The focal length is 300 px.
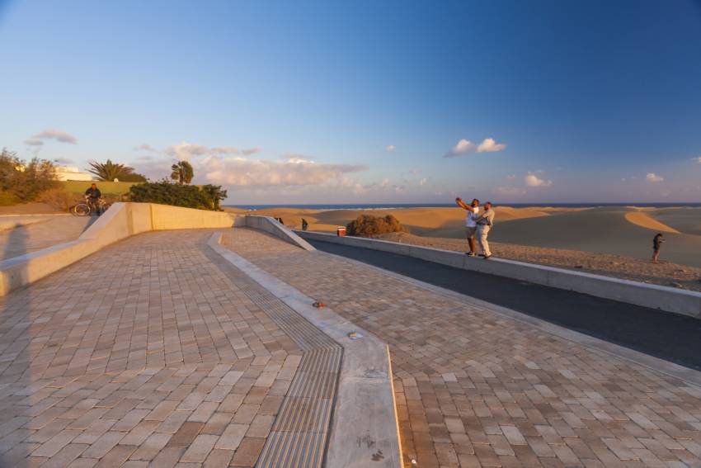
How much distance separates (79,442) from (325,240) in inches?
621

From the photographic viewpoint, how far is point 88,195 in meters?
16.5

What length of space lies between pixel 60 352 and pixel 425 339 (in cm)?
455

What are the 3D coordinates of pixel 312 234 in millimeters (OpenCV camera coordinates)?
(-2433, 53, 19547)

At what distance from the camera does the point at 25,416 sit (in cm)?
251

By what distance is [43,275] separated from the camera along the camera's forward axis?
6.77 m

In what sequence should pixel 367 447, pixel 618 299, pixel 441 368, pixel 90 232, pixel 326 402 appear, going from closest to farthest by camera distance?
pixel 367 447, pixel 326 402, pixel 441 368, pixel 618 299, pixel 90 232

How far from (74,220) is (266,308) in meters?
15.0

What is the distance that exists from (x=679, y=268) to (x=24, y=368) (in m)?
20.2

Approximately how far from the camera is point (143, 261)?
341 inches

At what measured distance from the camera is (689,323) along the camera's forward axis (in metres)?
4.95

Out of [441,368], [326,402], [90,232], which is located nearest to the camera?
[326,402]

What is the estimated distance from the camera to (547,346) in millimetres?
4148

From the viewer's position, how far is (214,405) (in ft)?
8.80

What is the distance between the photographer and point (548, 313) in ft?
18.2

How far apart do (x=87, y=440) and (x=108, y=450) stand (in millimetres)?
256

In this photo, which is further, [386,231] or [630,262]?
[386,231]

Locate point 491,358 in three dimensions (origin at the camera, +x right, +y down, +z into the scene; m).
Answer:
(1.76, 1.56, 3.78)

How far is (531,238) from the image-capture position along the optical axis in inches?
1270

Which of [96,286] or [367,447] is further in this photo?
[96,286]

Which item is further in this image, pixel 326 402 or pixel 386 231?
pixel 386 231

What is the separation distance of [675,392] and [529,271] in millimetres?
4720

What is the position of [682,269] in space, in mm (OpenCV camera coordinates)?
(14109, 1507, 12812)
